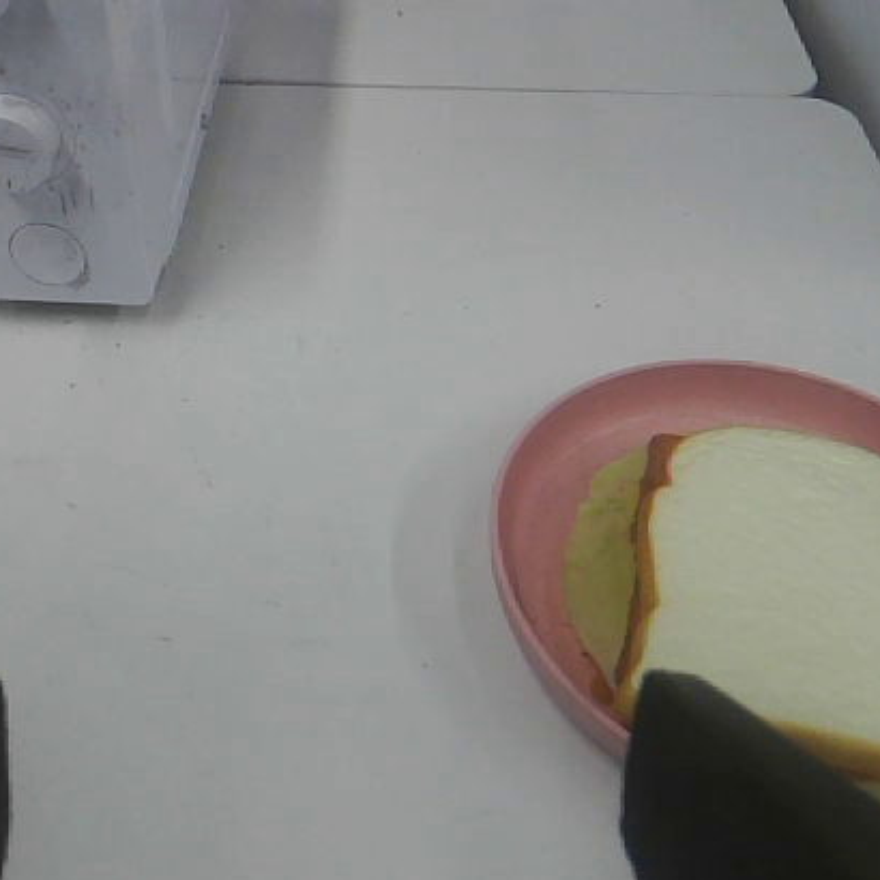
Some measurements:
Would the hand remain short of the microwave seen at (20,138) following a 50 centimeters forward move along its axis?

no

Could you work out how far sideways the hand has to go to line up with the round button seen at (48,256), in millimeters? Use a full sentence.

The left-right offset of the round button seen at (48,256) with respect to the end effector is 118 millimeters left.

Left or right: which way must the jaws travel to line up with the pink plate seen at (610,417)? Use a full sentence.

The lateral correction needed for the pink plate seen at (610,417) is to the right.

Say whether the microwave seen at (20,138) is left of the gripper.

yes

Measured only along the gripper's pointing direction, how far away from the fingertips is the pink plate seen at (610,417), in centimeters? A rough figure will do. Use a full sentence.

The gripper's remaining advance to be level with the pink plate seen at (610,417) is 34 centimeters.

